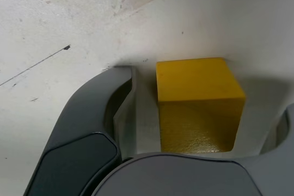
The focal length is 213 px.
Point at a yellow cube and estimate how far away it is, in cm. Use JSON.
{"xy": [199, 105], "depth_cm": 9.9}
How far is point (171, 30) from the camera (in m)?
0.119
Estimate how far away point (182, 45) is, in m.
0.124
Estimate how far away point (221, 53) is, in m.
0.126
